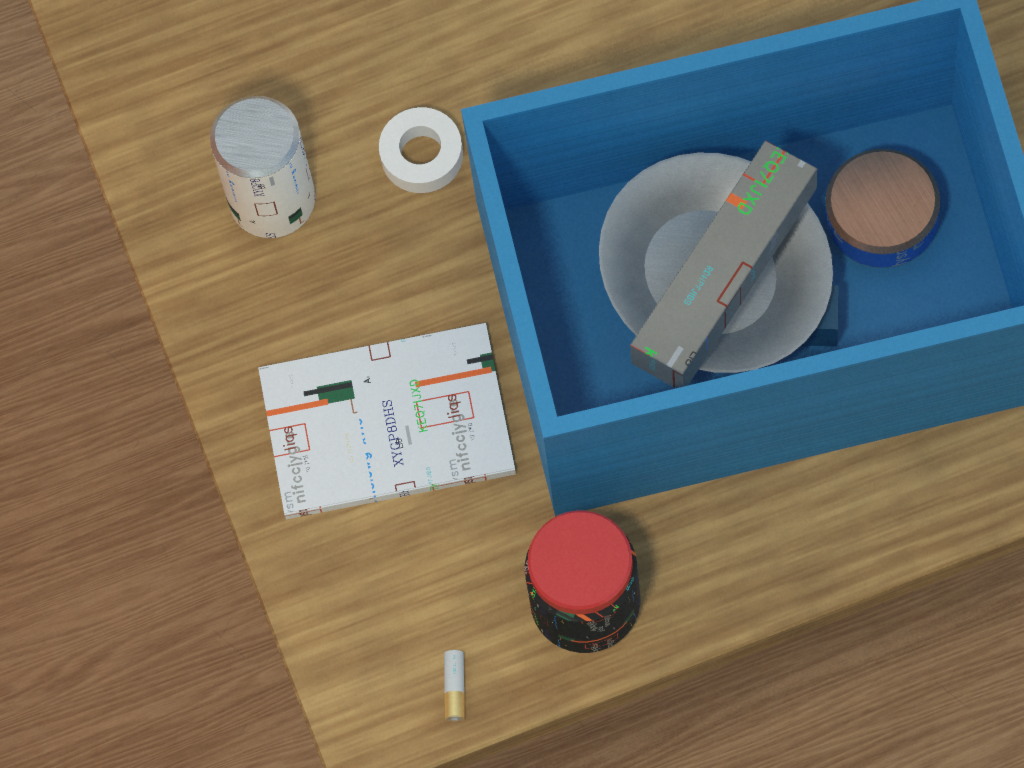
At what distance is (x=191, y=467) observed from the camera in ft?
12.693

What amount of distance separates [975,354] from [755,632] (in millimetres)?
262

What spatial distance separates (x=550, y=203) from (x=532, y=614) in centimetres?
32.9

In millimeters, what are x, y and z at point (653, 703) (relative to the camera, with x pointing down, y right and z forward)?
(281, 125, 3764)

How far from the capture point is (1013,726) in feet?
12.263

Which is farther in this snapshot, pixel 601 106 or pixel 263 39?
pixel 263 39

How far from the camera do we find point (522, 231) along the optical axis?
3.221 meters

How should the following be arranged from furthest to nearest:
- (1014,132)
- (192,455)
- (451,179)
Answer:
(192,455), (451,179), (1014,132)

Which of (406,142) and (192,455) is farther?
(192,455)

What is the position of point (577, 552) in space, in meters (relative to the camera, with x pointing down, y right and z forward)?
(0.119, 0.046, 3.025)

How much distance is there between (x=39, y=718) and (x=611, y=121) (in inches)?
37.91

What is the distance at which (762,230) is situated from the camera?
3.089 meters

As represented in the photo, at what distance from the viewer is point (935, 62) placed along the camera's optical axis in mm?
3160

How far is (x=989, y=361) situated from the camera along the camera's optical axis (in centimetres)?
304.8

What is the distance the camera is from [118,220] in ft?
10.653

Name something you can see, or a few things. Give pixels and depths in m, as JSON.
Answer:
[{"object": "box", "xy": [724, 266], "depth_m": 3.080}, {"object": "can", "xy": [882, 208], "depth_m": 3.173}]

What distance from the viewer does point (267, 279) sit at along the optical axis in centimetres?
322.2

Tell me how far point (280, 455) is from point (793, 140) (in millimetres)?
457
